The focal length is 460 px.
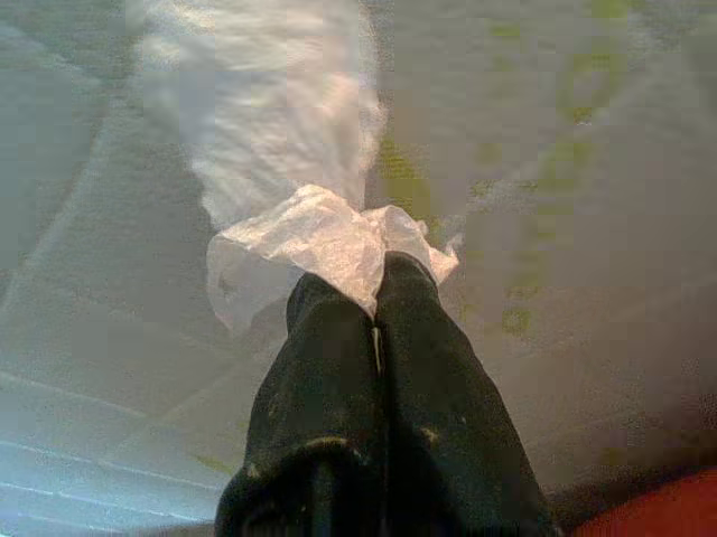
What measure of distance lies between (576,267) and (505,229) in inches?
1.55

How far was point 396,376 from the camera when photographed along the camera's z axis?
0.062m

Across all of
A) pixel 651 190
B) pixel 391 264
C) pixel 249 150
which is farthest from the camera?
pixel 651 190

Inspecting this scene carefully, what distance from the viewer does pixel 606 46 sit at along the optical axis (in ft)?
0.384

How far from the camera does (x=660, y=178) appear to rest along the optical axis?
14.6 cm

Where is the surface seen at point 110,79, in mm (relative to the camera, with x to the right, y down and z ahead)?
(-63, -48, 115)

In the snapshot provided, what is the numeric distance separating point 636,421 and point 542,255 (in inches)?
7.15

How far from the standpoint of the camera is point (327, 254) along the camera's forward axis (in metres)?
0.082

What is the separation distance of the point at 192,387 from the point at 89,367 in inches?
2.17

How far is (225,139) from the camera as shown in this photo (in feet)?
0.366

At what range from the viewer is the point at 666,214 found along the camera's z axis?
156 mm

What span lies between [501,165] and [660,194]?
0.190 ft

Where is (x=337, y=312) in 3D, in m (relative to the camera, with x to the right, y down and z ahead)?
(-0.003, 0.007, 0.068)

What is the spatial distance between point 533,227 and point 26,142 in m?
0.167

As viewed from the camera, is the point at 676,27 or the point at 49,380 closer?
the point at 676,27

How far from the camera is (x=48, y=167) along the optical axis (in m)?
0.142

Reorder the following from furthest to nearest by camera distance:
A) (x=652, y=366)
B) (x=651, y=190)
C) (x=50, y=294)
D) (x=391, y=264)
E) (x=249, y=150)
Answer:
(x=652, y=366)
(x=50, y=294)
(x=651, y=190)
(x=249, y=150)
(x=391, y=264)

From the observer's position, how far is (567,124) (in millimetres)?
133

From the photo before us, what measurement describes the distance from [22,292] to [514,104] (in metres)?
0.209

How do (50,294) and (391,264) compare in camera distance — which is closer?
(391,264)

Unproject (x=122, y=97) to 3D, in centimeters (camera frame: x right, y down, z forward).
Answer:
(-6.1, -4.4, 11.8)

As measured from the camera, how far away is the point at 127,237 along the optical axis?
0.164 metres

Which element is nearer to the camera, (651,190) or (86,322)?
(651,190)
